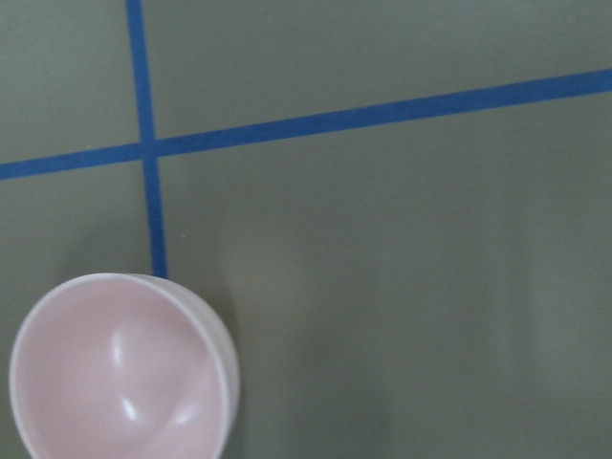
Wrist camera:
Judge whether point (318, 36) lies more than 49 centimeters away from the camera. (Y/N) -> N.
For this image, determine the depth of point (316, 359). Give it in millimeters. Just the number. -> 245
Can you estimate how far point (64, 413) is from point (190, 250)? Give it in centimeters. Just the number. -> 10.9
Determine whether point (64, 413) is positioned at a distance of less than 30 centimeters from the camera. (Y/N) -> Y.
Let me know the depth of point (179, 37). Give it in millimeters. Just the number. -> 247
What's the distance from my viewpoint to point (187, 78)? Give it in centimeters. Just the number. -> 24.8
